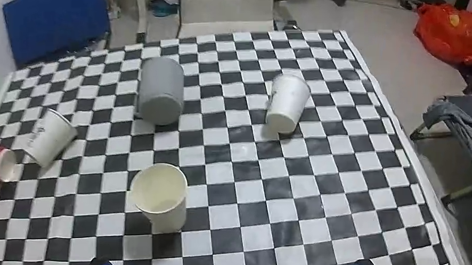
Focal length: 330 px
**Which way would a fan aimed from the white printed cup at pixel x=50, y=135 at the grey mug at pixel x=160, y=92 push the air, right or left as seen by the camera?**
Right.

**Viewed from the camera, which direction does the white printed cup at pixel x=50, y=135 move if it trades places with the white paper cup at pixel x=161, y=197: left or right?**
Right.

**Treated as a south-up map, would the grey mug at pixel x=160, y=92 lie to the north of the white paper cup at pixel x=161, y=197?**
No.

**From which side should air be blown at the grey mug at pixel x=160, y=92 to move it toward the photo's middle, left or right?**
Left.

